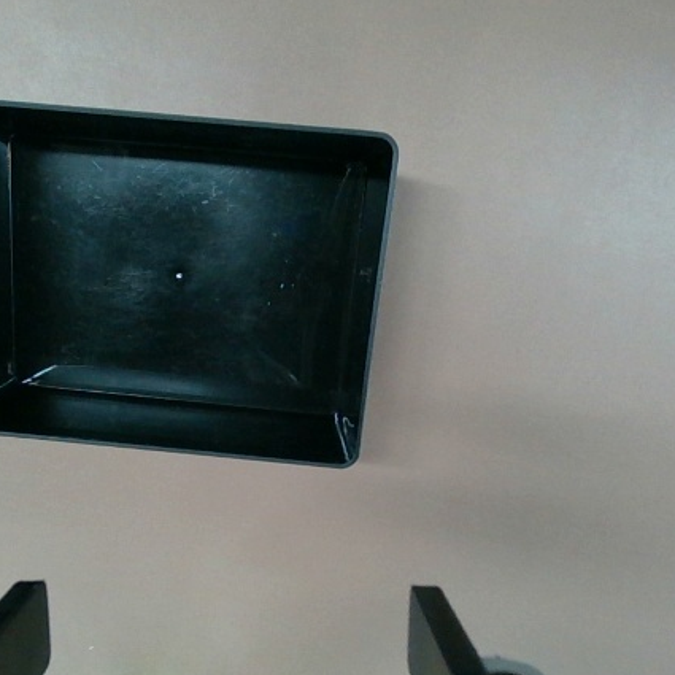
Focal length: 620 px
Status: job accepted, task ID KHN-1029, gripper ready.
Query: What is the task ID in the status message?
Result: The task ID is KHN-1029.
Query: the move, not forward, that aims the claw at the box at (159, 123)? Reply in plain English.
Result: 0.068 m left and 0.206 m up, roughly.
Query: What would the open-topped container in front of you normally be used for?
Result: Holding or storing items
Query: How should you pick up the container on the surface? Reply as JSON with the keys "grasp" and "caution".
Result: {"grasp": "pinch one side wall at the rim, with one finger inside and one outside", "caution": "lift slowly and keep it level so it does not tip"}
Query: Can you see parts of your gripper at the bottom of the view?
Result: Yes, two dark fingers
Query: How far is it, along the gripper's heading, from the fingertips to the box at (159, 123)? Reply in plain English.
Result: Close to 0.294 m.
